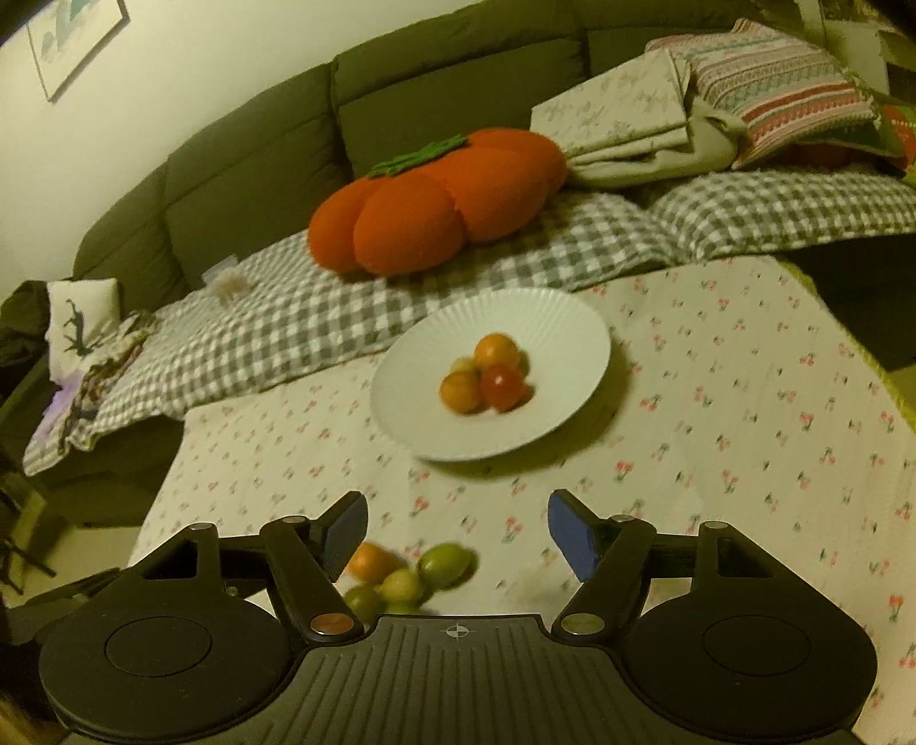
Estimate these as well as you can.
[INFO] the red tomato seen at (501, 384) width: 1.4 inches
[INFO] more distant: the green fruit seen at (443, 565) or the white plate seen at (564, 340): the white plate
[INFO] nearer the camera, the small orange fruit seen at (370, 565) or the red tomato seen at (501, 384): the small orange fruit
